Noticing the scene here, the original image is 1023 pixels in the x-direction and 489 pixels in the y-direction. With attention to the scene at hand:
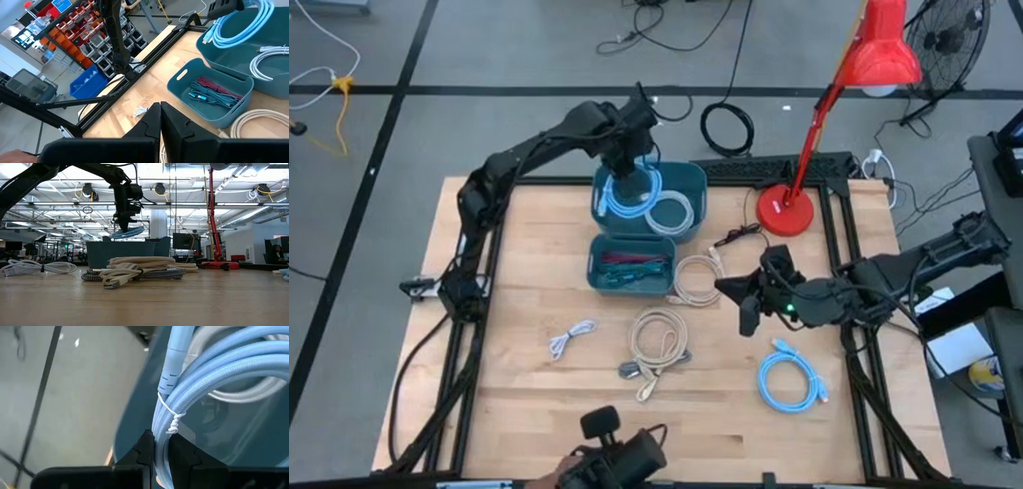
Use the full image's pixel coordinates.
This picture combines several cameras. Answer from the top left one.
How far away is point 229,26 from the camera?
0.45 metres

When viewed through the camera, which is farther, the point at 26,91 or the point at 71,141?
the point at 26,91

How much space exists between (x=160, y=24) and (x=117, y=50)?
2.74m

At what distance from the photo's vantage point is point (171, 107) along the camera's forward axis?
0.09 meters

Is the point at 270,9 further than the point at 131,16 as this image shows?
No

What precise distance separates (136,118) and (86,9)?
2012 millimetres

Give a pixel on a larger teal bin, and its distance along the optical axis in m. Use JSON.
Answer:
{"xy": [239, 58], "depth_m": 0.467}

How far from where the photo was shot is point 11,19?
3.81 meters

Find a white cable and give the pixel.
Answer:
(266,63)

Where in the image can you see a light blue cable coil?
(234, 27)

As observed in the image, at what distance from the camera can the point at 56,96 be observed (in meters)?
3.21

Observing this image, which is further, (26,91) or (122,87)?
(26,91)

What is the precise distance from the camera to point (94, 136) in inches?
24.81

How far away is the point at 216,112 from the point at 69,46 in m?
2.65

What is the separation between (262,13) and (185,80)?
0.26 meters

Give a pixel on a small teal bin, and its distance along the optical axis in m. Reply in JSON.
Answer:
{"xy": [211, 97], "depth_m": 0.424}

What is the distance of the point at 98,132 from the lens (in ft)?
2.07

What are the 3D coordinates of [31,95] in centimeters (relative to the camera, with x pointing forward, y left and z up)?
(317.8, 250.1, -28.1)

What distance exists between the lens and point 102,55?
7.382 feet

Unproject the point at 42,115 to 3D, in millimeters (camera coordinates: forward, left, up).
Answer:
(567, 403, -130)

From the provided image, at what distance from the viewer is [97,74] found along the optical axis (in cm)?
232.9
